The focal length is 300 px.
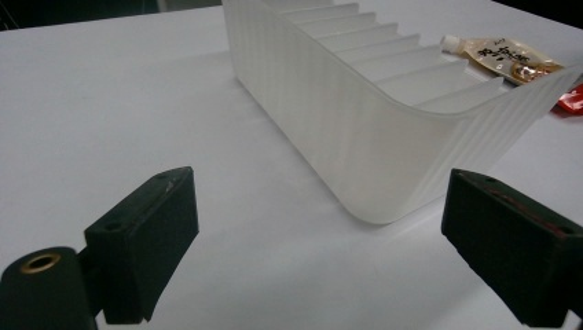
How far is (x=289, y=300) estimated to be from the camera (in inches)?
6.15

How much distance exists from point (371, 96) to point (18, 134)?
272 millimetres

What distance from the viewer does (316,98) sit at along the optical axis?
0.17 m

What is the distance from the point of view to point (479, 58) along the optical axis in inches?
13.54

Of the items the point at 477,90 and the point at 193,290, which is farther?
the point at 477,90

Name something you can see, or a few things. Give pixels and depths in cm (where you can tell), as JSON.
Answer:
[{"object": "clear ribbed plastic bin", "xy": [384, 117]}, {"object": "flat sauce pouch", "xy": [505, 57], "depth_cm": 34.4}]

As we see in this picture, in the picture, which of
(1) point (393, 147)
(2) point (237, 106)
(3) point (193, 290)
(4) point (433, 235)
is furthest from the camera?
(2) point (237, 106)

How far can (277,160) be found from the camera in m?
0.23

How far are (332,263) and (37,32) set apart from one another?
17.16 inches

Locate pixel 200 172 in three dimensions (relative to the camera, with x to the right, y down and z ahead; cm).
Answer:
(-6.6, 0.5, 21.7)

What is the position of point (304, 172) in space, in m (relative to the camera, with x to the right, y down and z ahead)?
(0.009, 0.005, 0.222)

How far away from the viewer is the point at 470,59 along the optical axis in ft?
1.17

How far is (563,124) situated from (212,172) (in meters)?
0.33

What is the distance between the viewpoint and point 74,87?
283 millimetres

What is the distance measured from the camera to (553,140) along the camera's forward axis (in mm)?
263

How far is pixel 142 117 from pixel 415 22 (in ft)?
1.34

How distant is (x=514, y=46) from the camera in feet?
1.24

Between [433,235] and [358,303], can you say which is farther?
[433,235]
